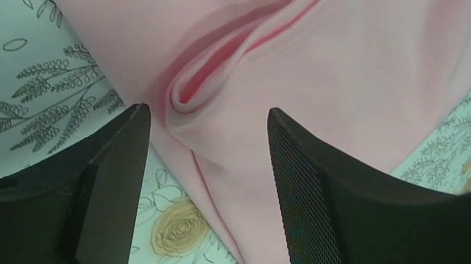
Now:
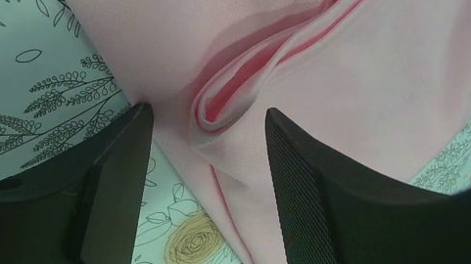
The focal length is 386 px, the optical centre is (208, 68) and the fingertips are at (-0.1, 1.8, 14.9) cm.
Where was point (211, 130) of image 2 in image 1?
[185, 112]
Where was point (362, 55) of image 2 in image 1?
[335, 46]
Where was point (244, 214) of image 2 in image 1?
[225, 199]
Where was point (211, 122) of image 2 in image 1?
[185, 104]
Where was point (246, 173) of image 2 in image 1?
[223, 156]
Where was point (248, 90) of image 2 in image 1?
[219, 75]
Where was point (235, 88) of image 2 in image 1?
[207, 73]
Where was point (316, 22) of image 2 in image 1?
[284, 12]
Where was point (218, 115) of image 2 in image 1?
[192, 98]
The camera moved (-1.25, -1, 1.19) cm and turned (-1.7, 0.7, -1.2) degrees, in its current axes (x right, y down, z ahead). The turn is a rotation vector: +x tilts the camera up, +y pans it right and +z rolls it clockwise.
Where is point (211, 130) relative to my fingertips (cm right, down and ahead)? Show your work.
Match in image 1: (185, 112)
Lens distortion: small
Without the rotation = (185, 112) rotated by (1.7, -0.7, 1.2) degrees = (180, 100)
Shift in x = 180 - 211 = -31 px
Pixels from centre = 180 - 208 = -28 px
Depth = (focal length * move right - pixels from centre * move ahead) / shift = (386 * (-1.25) - (-28) * 1.19) / (-31) = (-482.5 - (-33.32)) / (-31) = -449.18 / (-31) = 14.5 cm
Right of the camera = (x - centre x) * depth / focal length = (211 - 208) * 14.5 / 386 = 0.1 cm
Down from the camera = (y - centre y) * depth / focal length = (130 - 68) * 14.5 / 386 = 2.3 cm
Offset = (right, down, depth) - fingertips = (0.1, 2.3, 14.5) - (-0.1, 1.8, 14.9) = (0.2, 0.5, -0.4) cm
Would the fingertips close on that exact spot? yes
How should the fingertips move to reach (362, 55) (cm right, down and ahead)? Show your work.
Match in image 1: (335, 46)
Lens distortion: small
Without the rotation = (335, 46) rotated by (1.7, -0.7, 1.2) degrees = (331, 37)
Shift in x = 331 - 362 = -31 px
Pixels from centre = 331 - 208 = 123 px
Depth = (focal length * move right - pixels from centre * move ahead) / shift = (386 * (-1.25) - 123 * 1.19) / (-31) = (-482.5 - 146.37) / (-31) = -628.87 / (-31) = 20.3 cm
Right of the camera = (x - centre x) * depth / focal length = (362 - 208) * 20.3 / 386 = 8.1 cm
Down from the camera = (y - centre y) * depth / focal length = (55 - 68) * 20.3 / 386 = -0.7 cm
Offset = (right, down, depth) - fingertips = (8.1, -0.7, 20.3) - (-0.1, 1.8, 14.9) = (8.2, -2.5, 5.4) cm
Would the fingertips close on that exact spot? no
